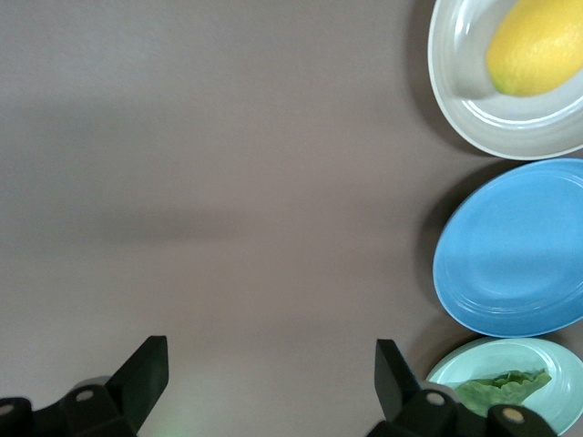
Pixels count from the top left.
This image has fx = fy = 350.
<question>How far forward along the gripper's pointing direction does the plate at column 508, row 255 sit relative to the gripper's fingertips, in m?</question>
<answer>0.197 meters</answer>
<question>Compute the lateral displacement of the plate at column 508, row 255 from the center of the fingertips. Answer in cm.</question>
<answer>right 22.9 centimeters</answer>
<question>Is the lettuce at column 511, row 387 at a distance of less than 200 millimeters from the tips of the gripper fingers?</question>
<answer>nope</answer>
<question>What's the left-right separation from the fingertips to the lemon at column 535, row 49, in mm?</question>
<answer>right 176 millimeters</answer>
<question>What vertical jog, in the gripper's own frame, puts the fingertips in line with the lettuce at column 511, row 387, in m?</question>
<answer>down 0.152 meters</answer>
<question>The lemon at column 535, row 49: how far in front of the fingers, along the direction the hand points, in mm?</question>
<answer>92 millimeters</answer>
